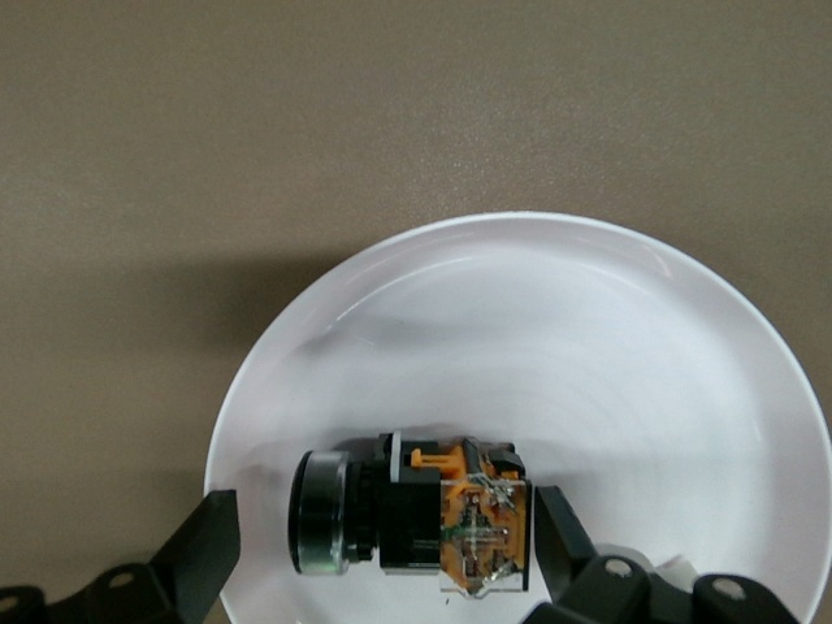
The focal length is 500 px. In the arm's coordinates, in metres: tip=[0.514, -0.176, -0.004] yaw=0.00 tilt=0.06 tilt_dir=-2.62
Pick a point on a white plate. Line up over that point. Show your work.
White plate: pixel (567, 337)
Where the gripper would land: (385, 497)
Offset right in the picture: about 0.056 m
Offset up in the picture: about 0.053 m
Picture right, in the arm's axes = (cos(yaw), sin(yaw)) = (cos(0.00), sin(0.00)) = (1.000, 0.000)
Picture up, in the arm's axes = (-sin(yaw), cos(yaw)) = (0.000, 1.000)
Move = offset right * picture right + offset up * picture up = 0.056 * (1.000, 0.000) + 0.053 * (0.000, 1.000) = (0.056, 0.053) m
Goal = tip + move = (0.514, -0.176) + (0.056, 0.053) = (0.570, -0.123) m
Length of the move = sqrt(0.056^2 + 0.053^2) = 0.077 m
Lined up before moving (within 0.02 m)? 0.077 >= 0.02, so no
